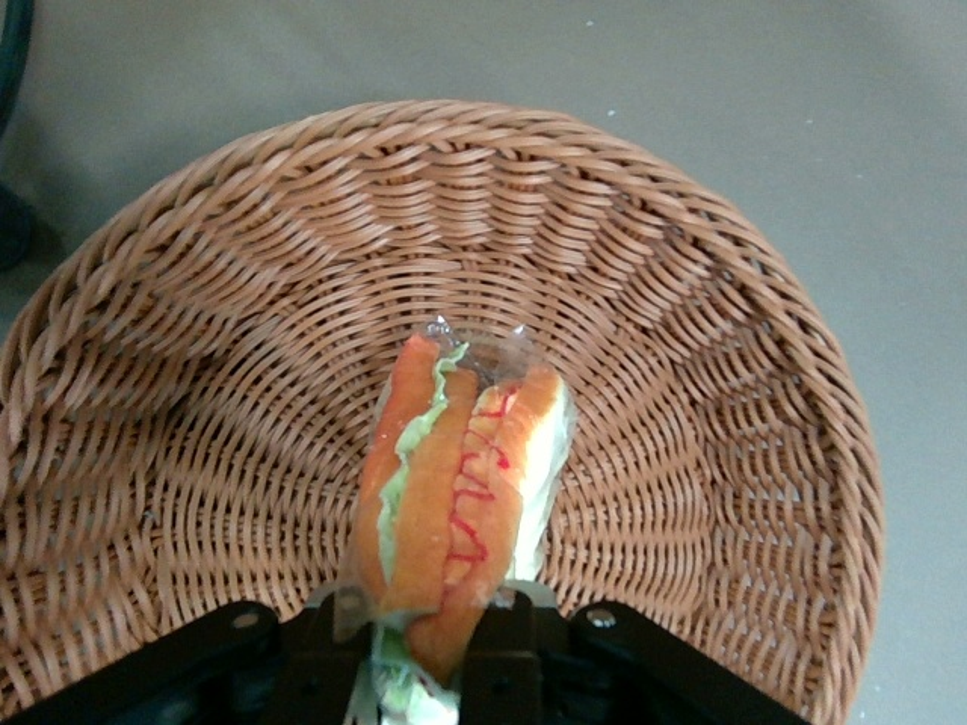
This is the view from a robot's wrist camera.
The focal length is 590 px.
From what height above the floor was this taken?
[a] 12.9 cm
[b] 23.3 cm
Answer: b
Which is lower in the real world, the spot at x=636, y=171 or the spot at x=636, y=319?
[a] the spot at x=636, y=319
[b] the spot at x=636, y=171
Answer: a
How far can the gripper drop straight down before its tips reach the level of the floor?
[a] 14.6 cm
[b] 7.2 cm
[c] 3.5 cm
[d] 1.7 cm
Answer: b
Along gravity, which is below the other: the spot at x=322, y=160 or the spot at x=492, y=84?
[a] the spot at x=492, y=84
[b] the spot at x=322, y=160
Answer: a
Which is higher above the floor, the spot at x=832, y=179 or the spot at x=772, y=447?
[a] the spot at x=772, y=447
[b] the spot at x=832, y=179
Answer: a
